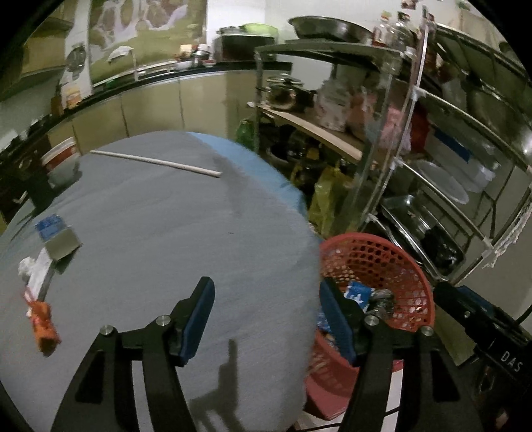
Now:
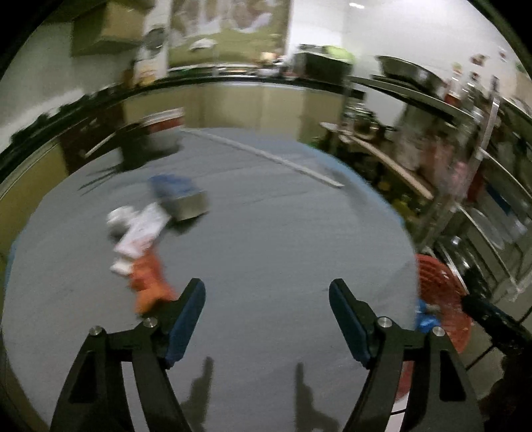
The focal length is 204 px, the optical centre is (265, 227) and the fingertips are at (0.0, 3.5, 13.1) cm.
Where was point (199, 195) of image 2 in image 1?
[67, 233]
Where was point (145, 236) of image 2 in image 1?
[38, 282]
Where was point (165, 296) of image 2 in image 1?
[49, 335]
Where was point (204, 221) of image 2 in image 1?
[80, 254]
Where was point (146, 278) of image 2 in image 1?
[35, 321]
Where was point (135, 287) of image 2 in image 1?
[34, 329]
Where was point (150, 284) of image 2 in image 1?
[37, 326]
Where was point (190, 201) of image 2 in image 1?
[57, 242]
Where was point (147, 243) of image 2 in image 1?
[38, 288]
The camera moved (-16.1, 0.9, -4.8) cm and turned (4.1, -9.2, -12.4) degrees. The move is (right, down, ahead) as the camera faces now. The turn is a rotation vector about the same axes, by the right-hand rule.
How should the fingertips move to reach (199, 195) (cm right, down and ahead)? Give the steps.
In image 1: (67, 233)
Lens distortion: too large to triangulate
Estimated depth ≈ 28.6 cm
Right of the camera ≈ -9.6 cm
Down from the camera ≈ -4.6 cm
From the fingertips = (right, down, depth) - fingertips = (-9.6, -4.6, 28.6) - (0.0, 3.5, 13.1) = (-9.6, -8.1, 15.5) cm
Is that point where the fingertips would close? no
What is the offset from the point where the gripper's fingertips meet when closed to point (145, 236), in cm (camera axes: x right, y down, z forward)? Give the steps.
In image 1: (38, 282)
Lens distortion: too large to triangulate
Estimated depth ≈ 24.3 cm
Right of the camera ≈ -16.2 cm
Down from the camera ≈ 1.2 cm
From the fingertips = (right, down, depth) - fingertips = (-16.2, 1.2, 24.3) - (0.0, 3.5, 13.1) = (-16.2, -2.3, 11.2) cm
Is that point where the fingertips would close? no
